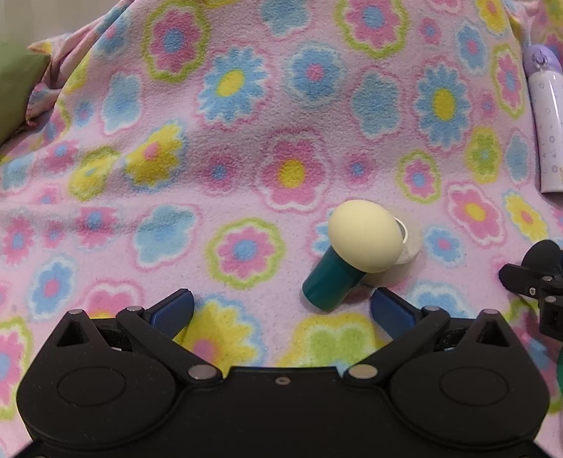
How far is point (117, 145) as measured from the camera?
211mm

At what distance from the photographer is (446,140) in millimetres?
207

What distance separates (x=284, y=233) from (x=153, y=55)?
204 millimetres

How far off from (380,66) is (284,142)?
0.353ft

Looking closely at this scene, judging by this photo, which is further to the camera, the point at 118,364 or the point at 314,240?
the point at 314,240

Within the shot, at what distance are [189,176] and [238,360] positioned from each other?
0.149m

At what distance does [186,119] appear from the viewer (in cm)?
20.4

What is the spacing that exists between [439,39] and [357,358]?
26.8 centimetres

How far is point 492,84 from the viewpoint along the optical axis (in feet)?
0.600

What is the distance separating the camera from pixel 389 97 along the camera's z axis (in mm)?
198

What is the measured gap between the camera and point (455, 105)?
0.195 metres

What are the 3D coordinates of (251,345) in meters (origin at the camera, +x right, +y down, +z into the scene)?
(-0.015, 0.058, 0.126)

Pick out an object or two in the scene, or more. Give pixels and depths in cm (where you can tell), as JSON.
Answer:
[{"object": "green cushion", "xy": [8, 96]}, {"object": "black puff", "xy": [544, 253]}, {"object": "beige tape roll", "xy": [406, 242]}, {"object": "teal handle", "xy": [332, 282], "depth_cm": 13.0}]

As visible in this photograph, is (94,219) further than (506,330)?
Yes

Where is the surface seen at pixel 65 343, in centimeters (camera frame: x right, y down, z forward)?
(-7.5, 3.9, 6.5)

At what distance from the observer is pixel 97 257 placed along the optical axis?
164 millimetres

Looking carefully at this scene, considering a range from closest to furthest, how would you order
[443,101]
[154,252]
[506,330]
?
1. [506,330]
2. [154,252]
3. [443,101]

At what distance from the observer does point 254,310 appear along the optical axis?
0.142 m
